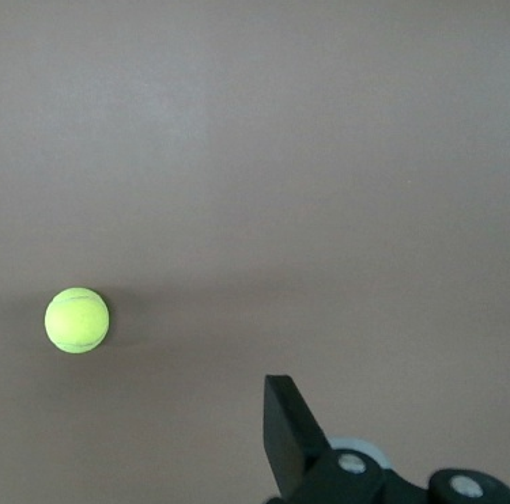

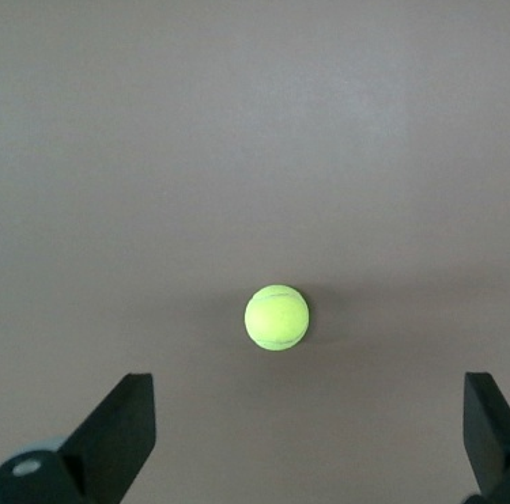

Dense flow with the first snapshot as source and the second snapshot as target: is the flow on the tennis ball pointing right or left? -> Right.
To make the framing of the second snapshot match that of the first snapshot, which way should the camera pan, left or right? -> Right.
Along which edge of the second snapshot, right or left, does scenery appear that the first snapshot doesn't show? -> Left.
